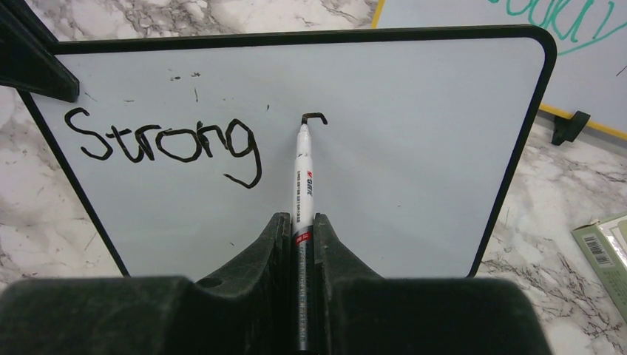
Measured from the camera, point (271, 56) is 174 millimeters away.
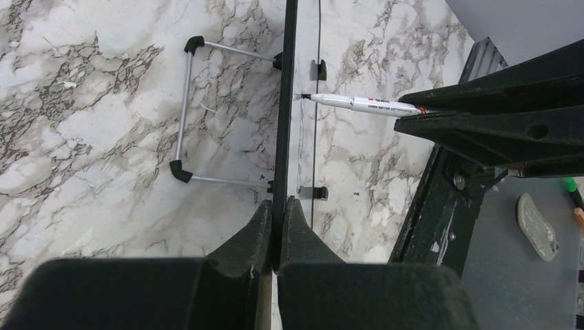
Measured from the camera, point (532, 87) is 166 millimeters away.
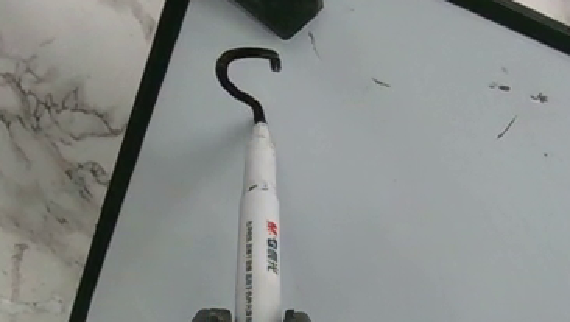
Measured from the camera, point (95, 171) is 322 millimeters away.
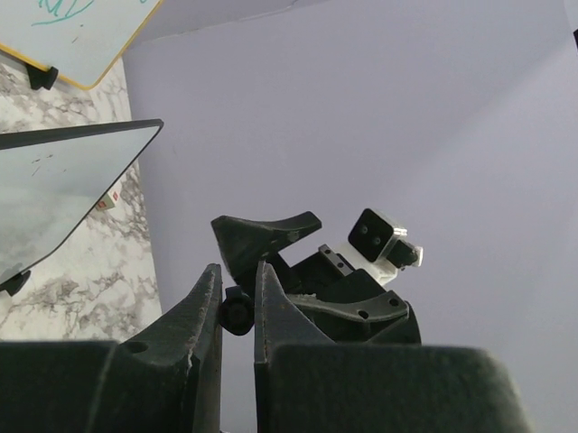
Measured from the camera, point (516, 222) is 822 millimeters away.
